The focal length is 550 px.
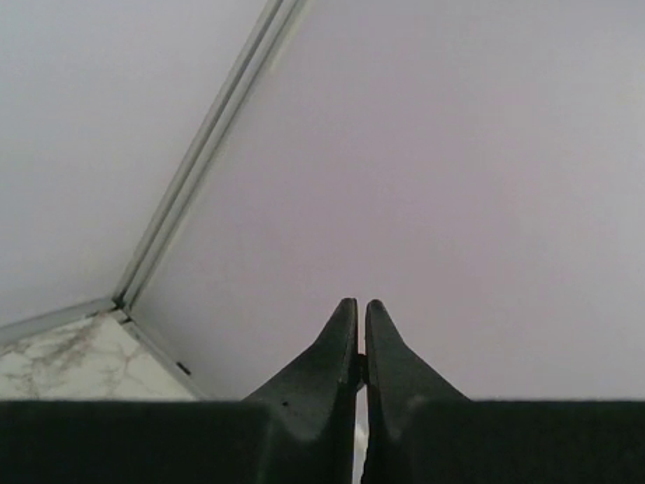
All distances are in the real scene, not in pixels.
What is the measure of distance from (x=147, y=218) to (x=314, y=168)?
285 mm

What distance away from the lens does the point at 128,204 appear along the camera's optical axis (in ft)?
2.683

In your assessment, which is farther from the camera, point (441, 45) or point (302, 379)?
point (441, 45)

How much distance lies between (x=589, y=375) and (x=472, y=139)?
0.334 m

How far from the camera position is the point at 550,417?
0.032 metres

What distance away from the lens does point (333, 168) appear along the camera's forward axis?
77.4 cm

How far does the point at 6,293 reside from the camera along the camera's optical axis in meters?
0.740

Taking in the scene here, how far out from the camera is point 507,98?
0.660 m

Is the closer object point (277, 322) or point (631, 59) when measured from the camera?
point (631, 59)

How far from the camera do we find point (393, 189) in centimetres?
74.0

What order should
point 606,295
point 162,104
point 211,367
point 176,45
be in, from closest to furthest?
point 606,295
point 176,45
point 162,104
point 211,367

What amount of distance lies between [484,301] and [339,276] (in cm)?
20.9

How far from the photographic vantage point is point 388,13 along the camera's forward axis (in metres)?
0.711

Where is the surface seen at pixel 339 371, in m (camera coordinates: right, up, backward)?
(0.003, -0.022, -0.094)

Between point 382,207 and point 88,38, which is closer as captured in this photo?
point 88,38

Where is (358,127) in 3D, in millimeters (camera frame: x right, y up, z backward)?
(51, 156, -750)

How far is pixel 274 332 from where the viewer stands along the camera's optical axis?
854 mm

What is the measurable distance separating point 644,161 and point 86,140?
657 millimetres

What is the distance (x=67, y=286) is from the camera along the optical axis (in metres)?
0.834

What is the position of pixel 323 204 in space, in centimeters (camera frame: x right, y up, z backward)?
(0.3, 5.3, -78.8)

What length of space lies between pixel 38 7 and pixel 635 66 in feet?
2.038

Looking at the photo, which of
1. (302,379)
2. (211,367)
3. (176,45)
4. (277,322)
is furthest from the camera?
(211,367)

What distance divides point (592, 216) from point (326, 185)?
35.5cm
